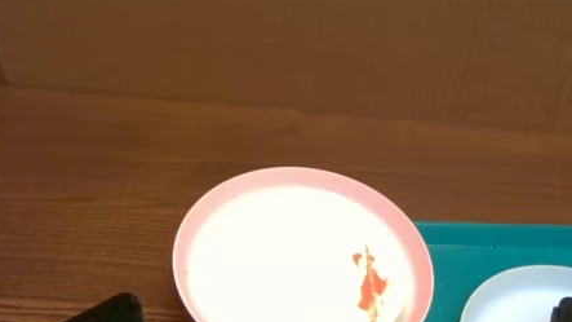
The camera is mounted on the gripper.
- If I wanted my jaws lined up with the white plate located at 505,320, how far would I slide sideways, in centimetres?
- Right by 11.1 centimetres.
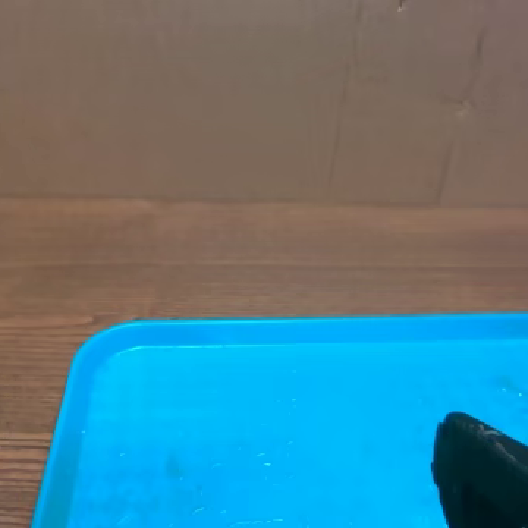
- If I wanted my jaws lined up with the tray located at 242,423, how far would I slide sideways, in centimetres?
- Right by 2.5 centimetres.
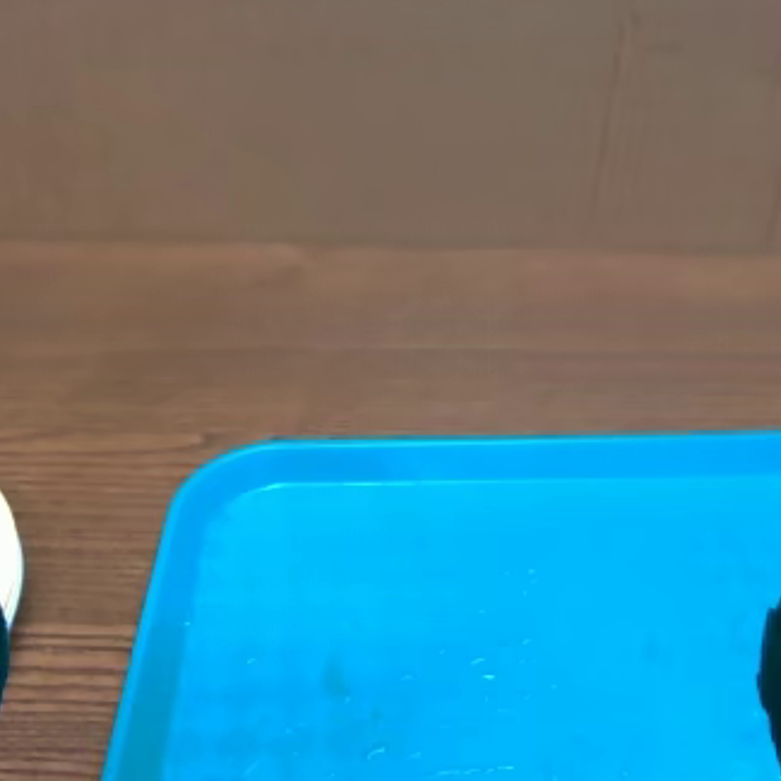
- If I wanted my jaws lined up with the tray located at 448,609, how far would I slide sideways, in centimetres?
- Right by 2.5 centimetres.
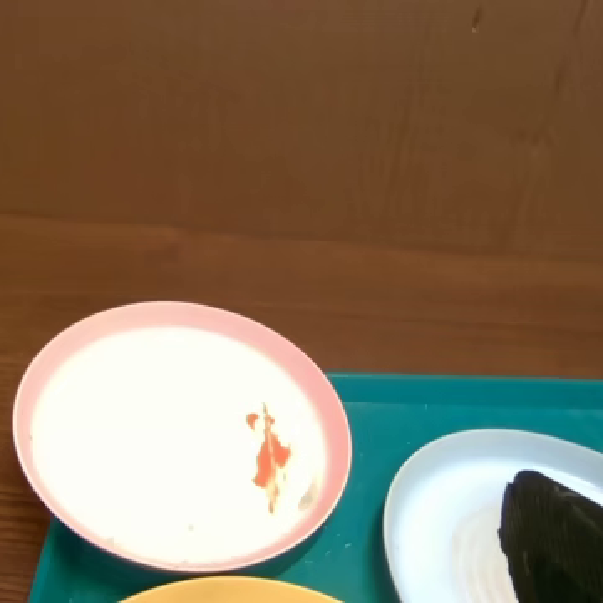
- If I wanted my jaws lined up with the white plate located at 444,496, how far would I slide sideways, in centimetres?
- Right by 11.1 centimetres.
